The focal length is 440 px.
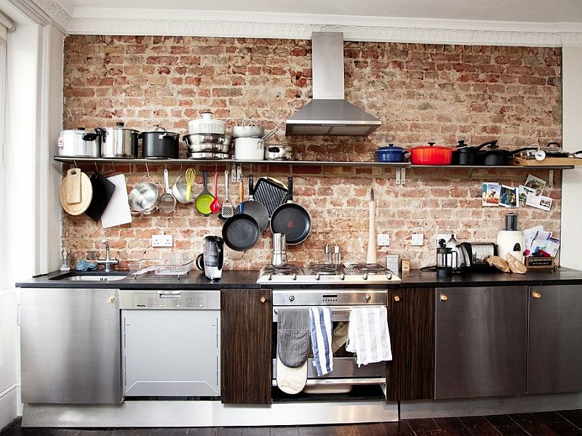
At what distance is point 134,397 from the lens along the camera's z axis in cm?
295

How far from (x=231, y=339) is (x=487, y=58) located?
9.81ft

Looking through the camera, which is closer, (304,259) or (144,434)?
(144,434)

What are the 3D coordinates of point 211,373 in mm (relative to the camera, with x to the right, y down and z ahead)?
(-517, 1012, 2899)

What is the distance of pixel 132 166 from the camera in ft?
11.5

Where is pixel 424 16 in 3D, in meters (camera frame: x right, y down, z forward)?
(1.04, -1.58, 3.44)

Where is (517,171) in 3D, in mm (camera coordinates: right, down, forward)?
(1881, -383, 3630)

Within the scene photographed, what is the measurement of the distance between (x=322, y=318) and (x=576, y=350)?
1.82 m

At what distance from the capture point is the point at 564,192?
11.9 ft

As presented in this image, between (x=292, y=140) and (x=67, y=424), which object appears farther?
(x=292, y=140)

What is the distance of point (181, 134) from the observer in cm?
351

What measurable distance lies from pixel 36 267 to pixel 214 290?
1304 mm

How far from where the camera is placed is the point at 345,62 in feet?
11.6

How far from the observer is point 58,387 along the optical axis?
2.89 metres

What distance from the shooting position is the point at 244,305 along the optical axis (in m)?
2.90

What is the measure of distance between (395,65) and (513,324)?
2.16 metres

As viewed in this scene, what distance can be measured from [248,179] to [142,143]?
32.1 inches

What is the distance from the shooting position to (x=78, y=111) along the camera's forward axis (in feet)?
11.5

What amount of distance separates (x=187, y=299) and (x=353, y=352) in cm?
114

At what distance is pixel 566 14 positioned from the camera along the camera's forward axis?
3.39 meters

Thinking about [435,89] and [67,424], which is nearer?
[67,424]
